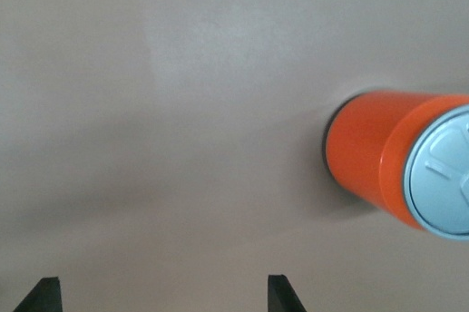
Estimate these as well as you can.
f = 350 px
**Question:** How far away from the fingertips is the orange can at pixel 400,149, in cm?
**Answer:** About 36.3 centimetres straight-line.

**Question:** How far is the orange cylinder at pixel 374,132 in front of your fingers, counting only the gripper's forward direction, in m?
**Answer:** Approx. 0.303 metres.

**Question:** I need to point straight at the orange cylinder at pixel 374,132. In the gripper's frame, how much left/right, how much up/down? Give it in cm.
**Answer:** You'd move 25.9 centimetres to the right and 5.1 centimetres up.

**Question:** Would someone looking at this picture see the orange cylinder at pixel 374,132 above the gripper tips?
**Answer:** Yes.

